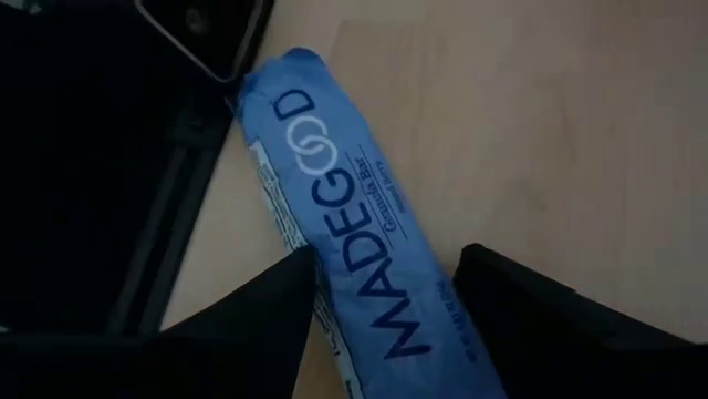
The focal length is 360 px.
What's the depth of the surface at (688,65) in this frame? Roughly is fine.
9 cm, roughly.

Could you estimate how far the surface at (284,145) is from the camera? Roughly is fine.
The camera is 11 cm from the surface at (284,145).

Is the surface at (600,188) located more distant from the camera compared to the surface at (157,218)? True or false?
false

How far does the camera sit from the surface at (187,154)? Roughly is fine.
Maybe 12 cm.

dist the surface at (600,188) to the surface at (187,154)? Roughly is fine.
Just about 12 cm.

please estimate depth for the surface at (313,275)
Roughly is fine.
10 cm.

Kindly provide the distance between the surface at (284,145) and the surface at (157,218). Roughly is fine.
Straight line: 5 cm.

